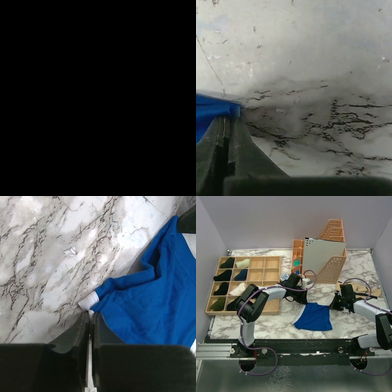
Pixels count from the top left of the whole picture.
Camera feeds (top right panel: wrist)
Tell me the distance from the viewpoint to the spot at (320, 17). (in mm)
117 millimeters
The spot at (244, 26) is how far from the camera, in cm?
12.7 centimeters
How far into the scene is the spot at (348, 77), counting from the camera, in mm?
125 millimeters
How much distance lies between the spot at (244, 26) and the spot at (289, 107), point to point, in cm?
4.2 centimeters
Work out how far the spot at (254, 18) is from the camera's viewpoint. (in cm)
12.4 centimeters
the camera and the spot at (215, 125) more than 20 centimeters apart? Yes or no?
no
